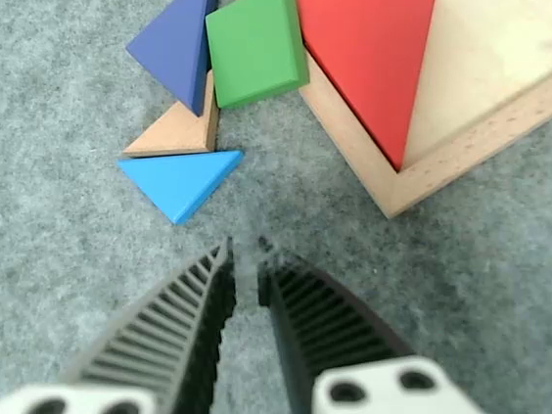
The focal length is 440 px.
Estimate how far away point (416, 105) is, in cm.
15.3
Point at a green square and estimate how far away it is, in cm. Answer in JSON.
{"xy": [256, 43], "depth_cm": 15.6}
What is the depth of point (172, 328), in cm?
9.3
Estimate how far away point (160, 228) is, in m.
0.167
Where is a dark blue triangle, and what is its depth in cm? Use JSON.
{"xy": [176, 43], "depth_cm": 17.1}
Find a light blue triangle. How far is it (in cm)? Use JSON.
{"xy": [180, 182], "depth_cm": 15.9}
